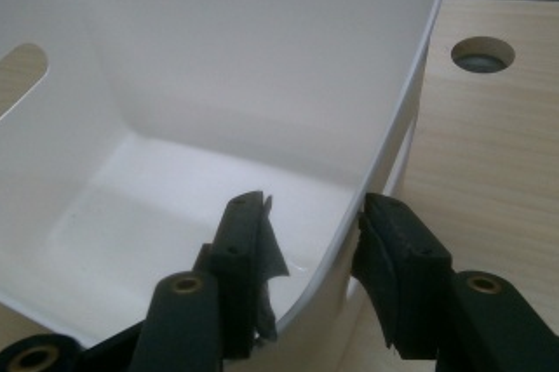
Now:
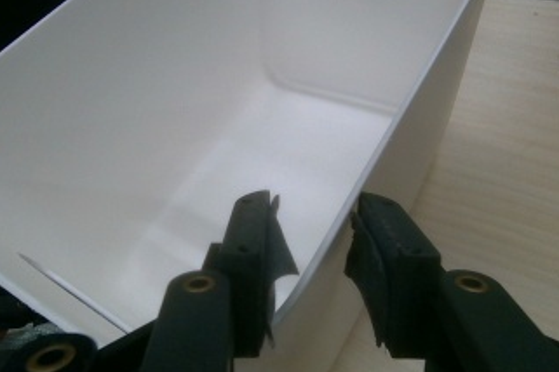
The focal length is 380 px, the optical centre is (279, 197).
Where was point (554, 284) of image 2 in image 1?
hidden
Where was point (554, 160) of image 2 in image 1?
[441, 146]
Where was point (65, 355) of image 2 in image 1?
on the gripper
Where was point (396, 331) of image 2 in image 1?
on the gripper
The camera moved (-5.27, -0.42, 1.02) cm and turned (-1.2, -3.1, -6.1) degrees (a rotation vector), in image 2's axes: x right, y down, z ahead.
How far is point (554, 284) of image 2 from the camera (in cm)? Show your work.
Match in image 1: hidden, so can't triangulate
Depth ~ 21.6 cm
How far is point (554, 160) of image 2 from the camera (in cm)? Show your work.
Match in image 1: (441, 146)
Lens distortion: small
With the camera's turn undone = (441, 146) rotated by (1.2, 3.1, 6.1) degrees = (471, 156)
Shift in x = 471 - 554 = -83 px
Pixels from centre = 471 - 279 = 192 px
Depth = (focal length * move right - pixels from centre * move ahead) / shift = (380 * (-5.27) - 192 * 1.02) / (-83) = (-2002.6 - 195.84) / (-83) = -2198.44 / (-83) = 26.5 cm
